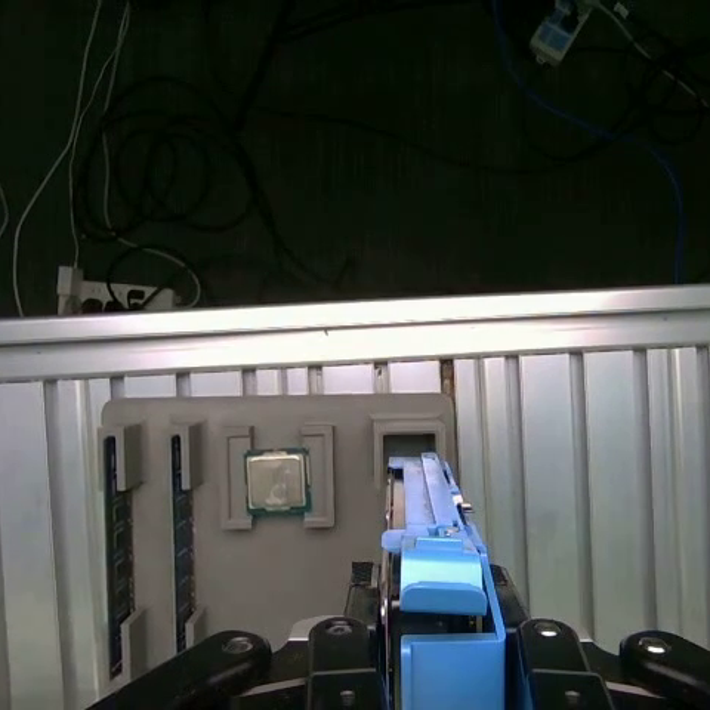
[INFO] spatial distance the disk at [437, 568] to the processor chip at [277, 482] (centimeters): 22.8
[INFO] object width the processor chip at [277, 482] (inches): 1.4
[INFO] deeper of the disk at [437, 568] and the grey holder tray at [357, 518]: grey holder tray
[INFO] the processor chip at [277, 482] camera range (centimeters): 33.4
